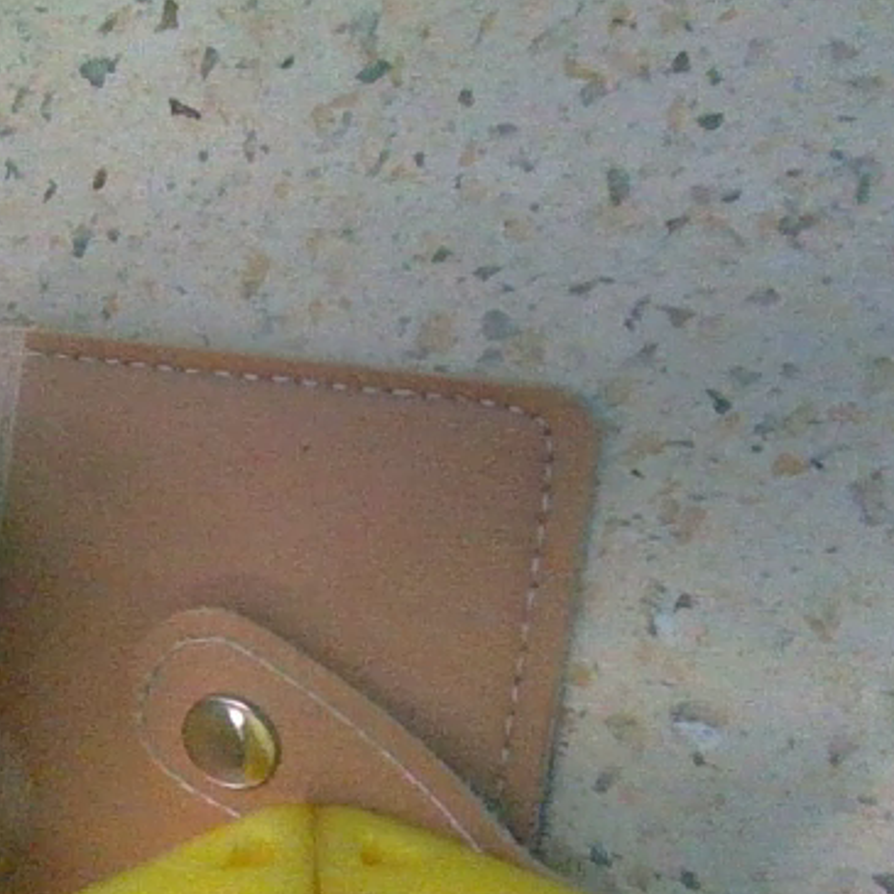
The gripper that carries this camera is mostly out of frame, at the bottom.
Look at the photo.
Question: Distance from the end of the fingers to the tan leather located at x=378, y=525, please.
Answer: Around 1.3 inches to the tan leather located at x=378, y=525.

